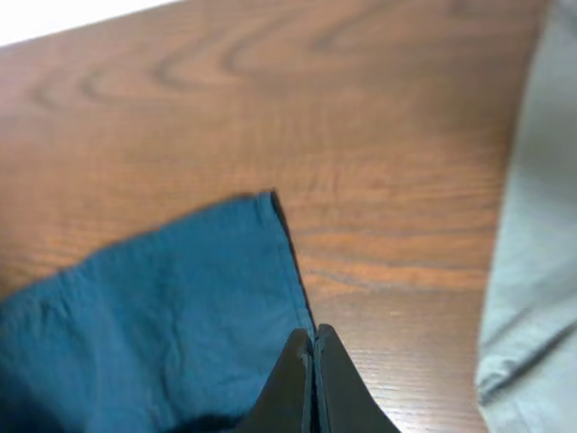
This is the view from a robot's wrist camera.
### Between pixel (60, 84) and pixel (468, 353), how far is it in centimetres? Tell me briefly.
Just about 56.0 cm.

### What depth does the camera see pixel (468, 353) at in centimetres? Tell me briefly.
I'd estimate 28.6 cm.

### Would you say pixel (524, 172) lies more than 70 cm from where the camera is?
nope

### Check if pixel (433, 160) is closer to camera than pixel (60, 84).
yep

